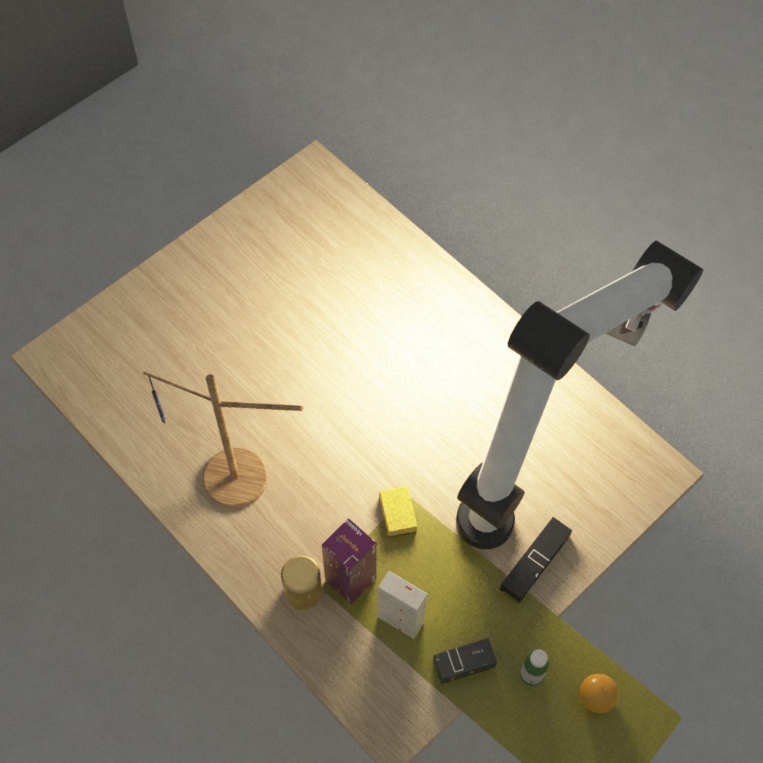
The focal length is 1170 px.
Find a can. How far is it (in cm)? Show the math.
Position in the image: (301, 582)
Opposite edges: (282, 585), (320, 580)
Span in the image = √((320 − 282)² + (585 − 580)²) = 38 px
True span ≈ 7.1 cm
Depth = focal length × true span ÷ span in the image = 1170 × 7.1 ÷ 38 = 218.6 cm
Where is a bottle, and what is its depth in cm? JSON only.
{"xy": [534, 668], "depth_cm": 212.6}
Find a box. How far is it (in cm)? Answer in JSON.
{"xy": [349, 561], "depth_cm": 211.3}
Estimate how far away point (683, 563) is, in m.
2.991
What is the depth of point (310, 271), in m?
2.653
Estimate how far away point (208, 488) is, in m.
2.382
